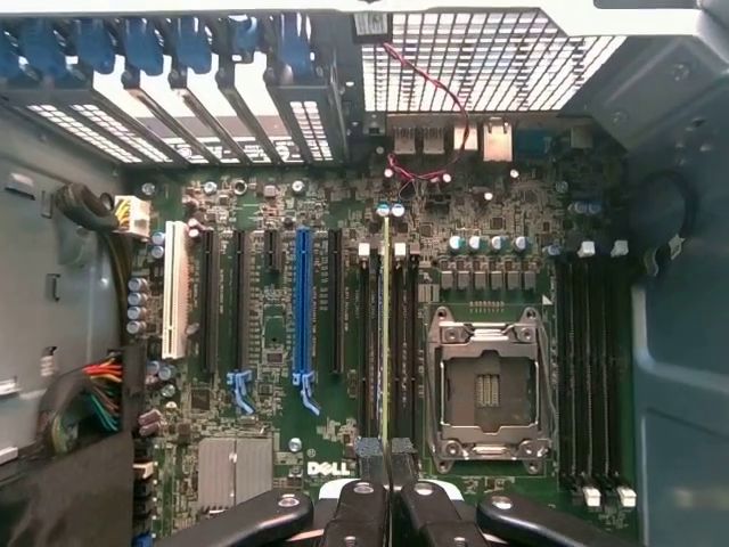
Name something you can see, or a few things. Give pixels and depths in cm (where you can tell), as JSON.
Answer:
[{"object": "square CPU socket", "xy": [489, 391], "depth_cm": 27.9}, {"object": "ram", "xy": [386, 331]}]

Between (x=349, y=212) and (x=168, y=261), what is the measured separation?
11.8 centimetres

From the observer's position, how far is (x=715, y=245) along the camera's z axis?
21.5 cm

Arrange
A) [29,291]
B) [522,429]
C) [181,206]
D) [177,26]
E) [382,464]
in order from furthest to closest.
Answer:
[181,206]
[522,429]
[29,291]
[177,26]
[382,464]

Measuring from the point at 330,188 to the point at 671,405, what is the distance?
0.236 m

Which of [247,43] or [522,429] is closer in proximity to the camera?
[247,43]

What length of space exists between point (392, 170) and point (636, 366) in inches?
7.77

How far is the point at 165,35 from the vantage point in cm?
17.6

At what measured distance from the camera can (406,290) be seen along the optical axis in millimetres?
285

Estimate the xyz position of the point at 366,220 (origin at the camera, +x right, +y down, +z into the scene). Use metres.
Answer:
(0.002, -0.038, 0.290)

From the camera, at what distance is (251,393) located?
28.6cm

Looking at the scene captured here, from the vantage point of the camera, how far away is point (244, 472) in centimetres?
27.5

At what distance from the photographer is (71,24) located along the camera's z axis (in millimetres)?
173

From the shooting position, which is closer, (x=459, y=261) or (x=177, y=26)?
(x=177, y=26)

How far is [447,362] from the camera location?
280 mm

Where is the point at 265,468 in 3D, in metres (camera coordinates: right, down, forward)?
(-0.060, 0.118, 0.277)

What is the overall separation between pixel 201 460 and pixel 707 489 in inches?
10.86

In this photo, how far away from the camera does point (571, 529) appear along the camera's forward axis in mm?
79
